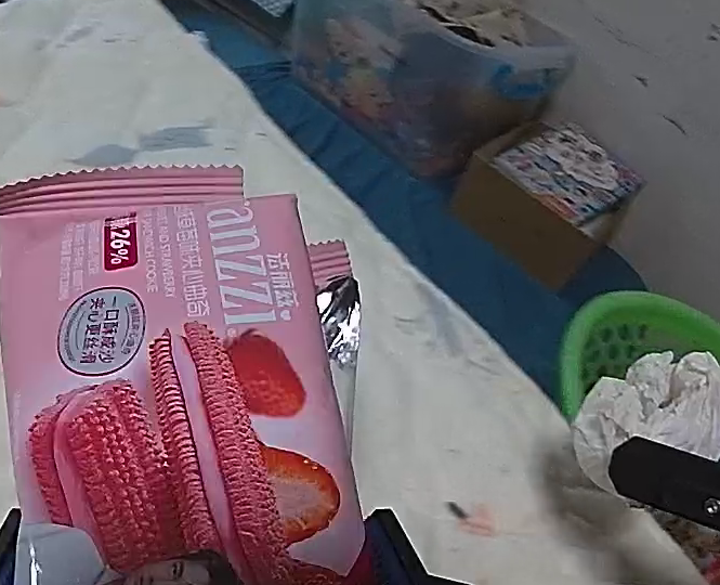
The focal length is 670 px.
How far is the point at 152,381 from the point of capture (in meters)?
0.102

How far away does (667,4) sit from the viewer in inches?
35.75

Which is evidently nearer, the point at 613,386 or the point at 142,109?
the point at 613,386

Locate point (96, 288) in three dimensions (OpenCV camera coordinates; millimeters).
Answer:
(-46, -1, 112)

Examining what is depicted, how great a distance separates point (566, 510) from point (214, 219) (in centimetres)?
21.6

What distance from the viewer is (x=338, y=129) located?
1081mm

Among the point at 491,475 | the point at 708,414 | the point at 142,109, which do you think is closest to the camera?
the point at 708,414

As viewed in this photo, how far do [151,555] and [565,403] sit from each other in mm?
324

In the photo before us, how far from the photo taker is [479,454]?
0.910ft

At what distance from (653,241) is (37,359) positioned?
110.5 centimetres

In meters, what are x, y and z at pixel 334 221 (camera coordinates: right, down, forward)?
(-0.014, -0.038, 0.363)

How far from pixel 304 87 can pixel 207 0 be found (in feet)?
1.417

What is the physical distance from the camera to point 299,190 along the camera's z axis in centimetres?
37.4

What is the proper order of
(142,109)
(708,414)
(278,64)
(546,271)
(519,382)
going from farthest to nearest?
(278,64), (546,271), (142,109), (519,382), (708,414)

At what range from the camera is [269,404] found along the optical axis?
0.106 metres

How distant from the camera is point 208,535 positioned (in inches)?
3.60

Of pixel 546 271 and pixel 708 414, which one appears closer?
pixel 708 414

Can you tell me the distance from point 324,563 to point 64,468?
43 millimetres

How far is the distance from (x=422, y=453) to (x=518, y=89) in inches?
33.07

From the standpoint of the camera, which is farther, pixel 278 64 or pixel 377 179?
pixel 278 64

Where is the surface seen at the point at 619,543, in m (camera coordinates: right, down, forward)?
(0.121, 0.105, 0.267)

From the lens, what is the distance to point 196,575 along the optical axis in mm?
88

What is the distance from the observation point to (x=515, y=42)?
3.248 feet
